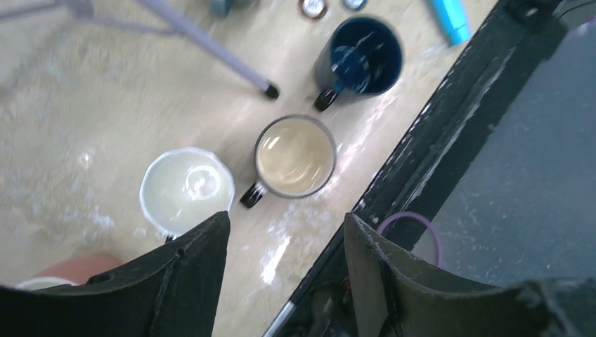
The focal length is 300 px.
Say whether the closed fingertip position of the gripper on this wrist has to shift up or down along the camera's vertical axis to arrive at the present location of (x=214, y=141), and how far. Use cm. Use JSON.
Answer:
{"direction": "up", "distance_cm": 6.2}

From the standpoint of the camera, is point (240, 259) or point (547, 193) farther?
point (547, 193)

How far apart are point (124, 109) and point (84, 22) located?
0.11m

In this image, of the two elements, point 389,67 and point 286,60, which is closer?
point 389,67

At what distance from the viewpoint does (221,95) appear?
38.6cm

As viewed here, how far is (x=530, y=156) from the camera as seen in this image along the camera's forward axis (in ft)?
1.56

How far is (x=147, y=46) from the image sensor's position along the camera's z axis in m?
0.37

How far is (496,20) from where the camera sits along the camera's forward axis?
1.493 feet

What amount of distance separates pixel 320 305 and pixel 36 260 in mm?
344

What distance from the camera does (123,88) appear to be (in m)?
0.36

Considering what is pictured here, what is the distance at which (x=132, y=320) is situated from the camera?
0.204ft

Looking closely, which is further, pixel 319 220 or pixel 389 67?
pixel 319 220

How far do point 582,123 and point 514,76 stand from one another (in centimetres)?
15.4

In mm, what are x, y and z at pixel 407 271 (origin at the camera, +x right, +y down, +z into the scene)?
(28, 26, 79)

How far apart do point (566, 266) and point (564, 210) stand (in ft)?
0.31

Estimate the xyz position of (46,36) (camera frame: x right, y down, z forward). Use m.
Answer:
(-0.296, -0.156, 0.345)

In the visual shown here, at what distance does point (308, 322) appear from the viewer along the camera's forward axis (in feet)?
1.35

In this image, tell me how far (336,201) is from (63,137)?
0.35 m

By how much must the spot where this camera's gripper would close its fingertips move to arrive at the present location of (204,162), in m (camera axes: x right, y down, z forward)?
(-0.085, -0.032, 0.138)

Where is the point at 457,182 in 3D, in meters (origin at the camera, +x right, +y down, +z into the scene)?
(0.233, 0.017, 0.451)

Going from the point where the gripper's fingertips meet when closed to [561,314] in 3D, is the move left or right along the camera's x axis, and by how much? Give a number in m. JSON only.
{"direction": "right", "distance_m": 0.035}

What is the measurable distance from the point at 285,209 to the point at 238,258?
8.9 centimetres

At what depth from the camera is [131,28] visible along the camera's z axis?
1.187ft

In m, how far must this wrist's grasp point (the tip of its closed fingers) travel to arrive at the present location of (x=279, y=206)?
0.26

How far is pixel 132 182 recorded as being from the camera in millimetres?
370
